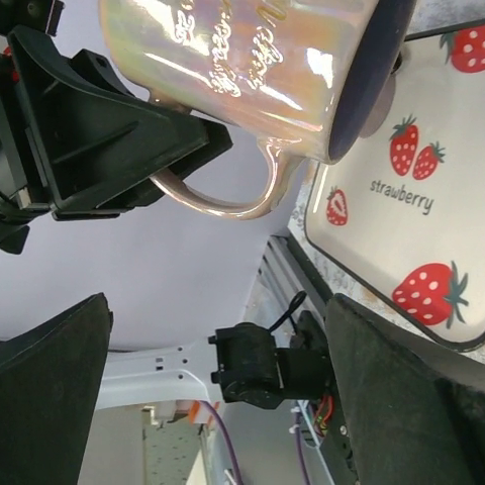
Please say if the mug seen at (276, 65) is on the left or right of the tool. With the gripper as reference, the mug seen at (276, 65) sits to the right.
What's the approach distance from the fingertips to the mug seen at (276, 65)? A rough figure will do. The forward offset of the mug seen at (276, 65) from the gripper's fingertips along the gripper's pointing direction is 0.06m.
